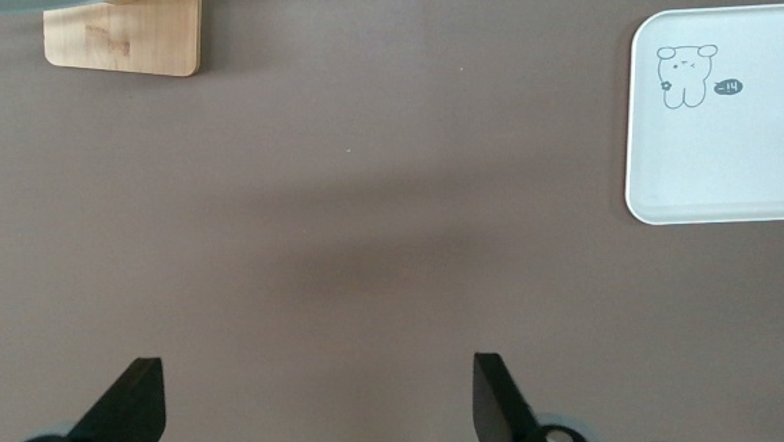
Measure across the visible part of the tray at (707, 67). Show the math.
True size ≈ 21.9 cm
Opposite edges: (704, 10), (704, 221)
Apparent size = 221 - 10 = 211 px
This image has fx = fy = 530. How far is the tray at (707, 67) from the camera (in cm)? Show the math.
Distance from the camera = focal length * true size / apparent size = 530 * 21.9 / 211 = 55.0 cm
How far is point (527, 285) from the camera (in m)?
0.581
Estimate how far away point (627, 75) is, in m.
0.534
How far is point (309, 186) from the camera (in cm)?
57.0
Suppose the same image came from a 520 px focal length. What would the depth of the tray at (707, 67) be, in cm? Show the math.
Distance from the camera = focal length * true size / apparent size = 520 * 21.9 / 211 = 54.0 cm
